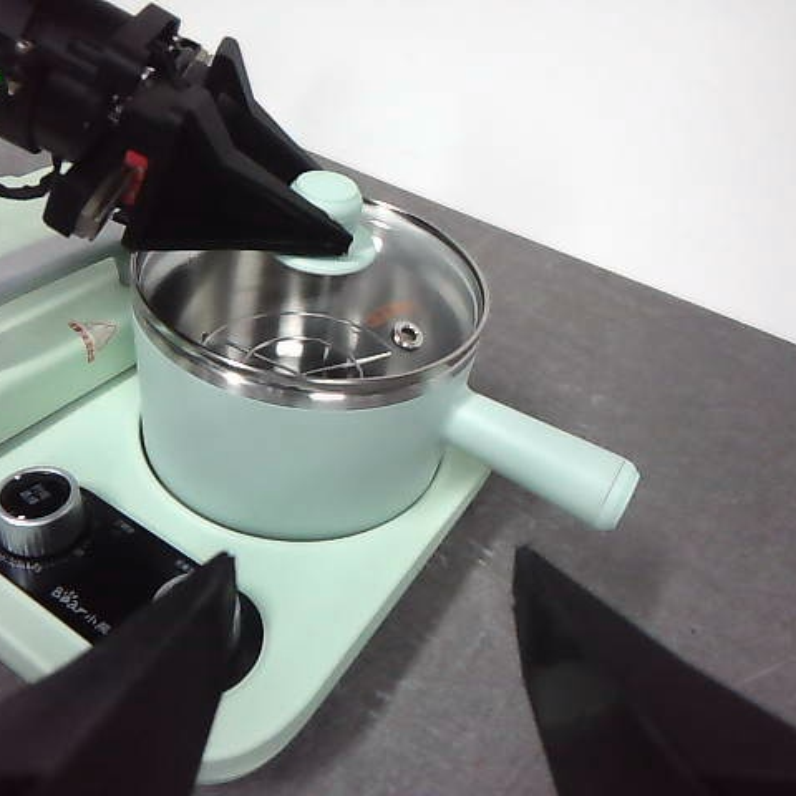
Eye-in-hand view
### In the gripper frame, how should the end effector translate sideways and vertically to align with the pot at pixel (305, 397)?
left: 2.6 cm and down: 2.9 cm

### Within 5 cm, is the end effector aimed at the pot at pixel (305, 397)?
yes

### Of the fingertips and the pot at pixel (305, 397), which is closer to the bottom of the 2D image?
the fingertips

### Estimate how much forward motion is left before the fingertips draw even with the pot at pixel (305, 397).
approximately 15.4 cm

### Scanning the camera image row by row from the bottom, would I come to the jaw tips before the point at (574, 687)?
no

